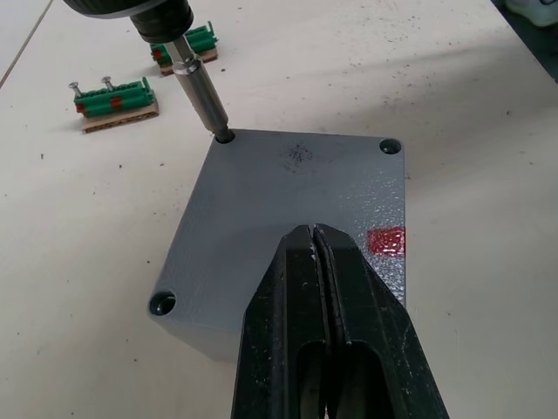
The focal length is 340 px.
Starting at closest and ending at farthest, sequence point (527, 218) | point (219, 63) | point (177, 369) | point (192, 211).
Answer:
1. point (192, 211)
2. point (177, 369)
3. point (527, 218)
4. point (219, 63)

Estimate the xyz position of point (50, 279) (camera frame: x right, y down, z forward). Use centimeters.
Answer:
(-11.1, 3.6, 16.3)

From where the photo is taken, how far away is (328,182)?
0.117 m

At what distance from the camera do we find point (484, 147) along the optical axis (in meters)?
0.189

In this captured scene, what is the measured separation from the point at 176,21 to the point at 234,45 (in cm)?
18.9

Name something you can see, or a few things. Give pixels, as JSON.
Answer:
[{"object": "lid", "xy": [288, 228]}]

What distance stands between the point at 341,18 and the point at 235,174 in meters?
0.217

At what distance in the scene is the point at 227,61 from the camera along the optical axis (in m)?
0.252

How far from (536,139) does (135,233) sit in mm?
224

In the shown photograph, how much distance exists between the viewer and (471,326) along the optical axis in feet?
0.449

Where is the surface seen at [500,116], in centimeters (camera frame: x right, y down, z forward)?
(13.1, -5.3, 20.2)

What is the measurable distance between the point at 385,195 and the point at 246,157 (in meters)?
0.051

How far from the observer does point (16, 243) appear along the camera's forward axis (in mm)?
177

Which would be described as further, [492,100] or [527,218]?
[492,100]

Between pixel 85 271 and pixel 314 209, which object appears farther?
pixel 85 271

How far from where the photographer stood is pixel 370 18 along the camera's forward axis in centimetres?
27.2

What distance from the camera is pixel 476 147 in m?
0.189

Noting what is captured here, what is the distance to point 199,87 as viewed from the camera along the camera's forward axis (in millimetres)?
110
